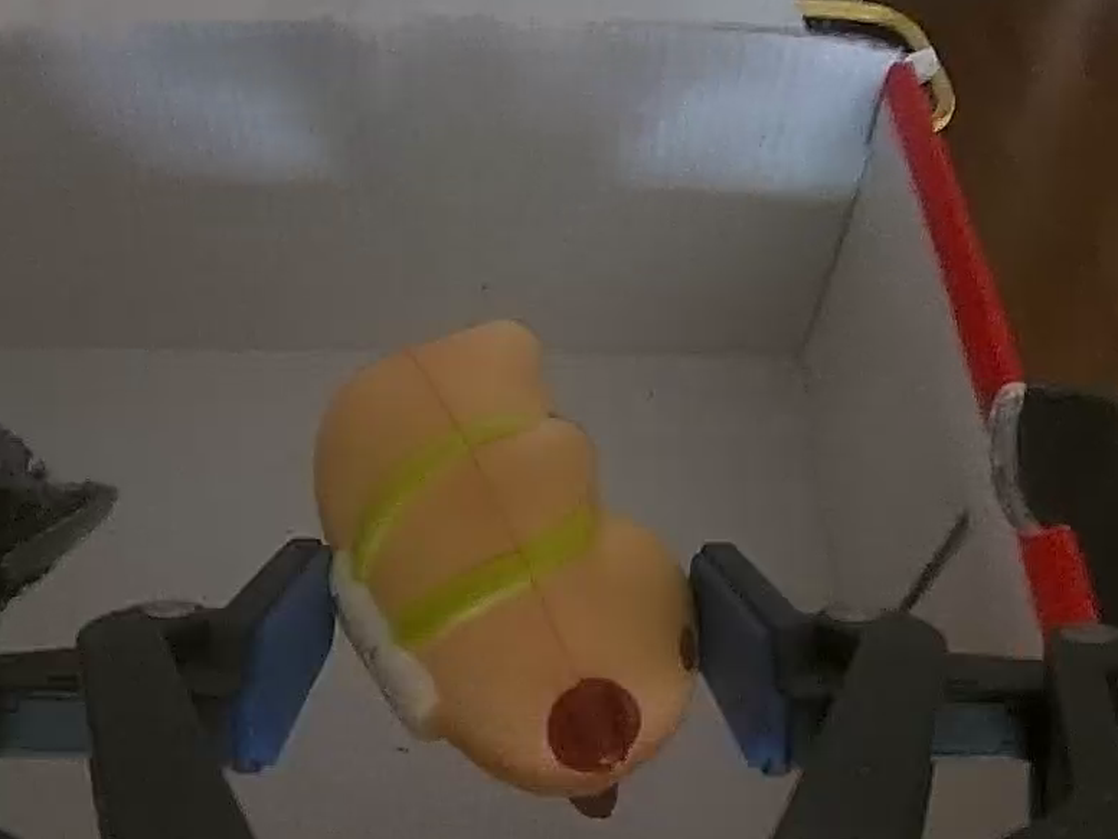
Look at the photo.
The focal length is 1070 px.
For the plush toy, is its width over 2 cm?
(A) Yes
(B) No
A
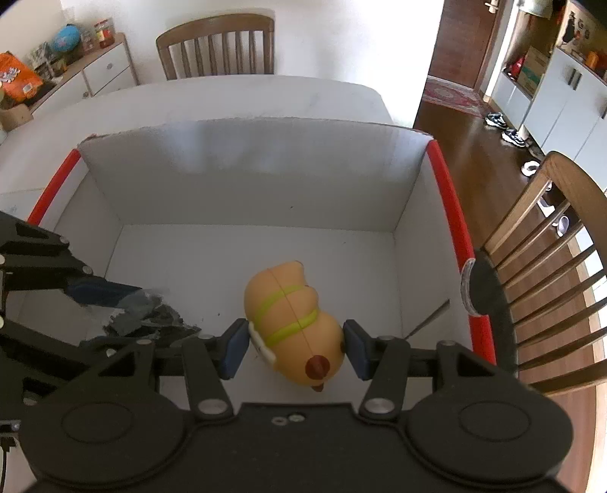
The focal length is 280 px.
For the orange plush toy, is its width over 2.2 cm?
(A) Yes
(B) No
A
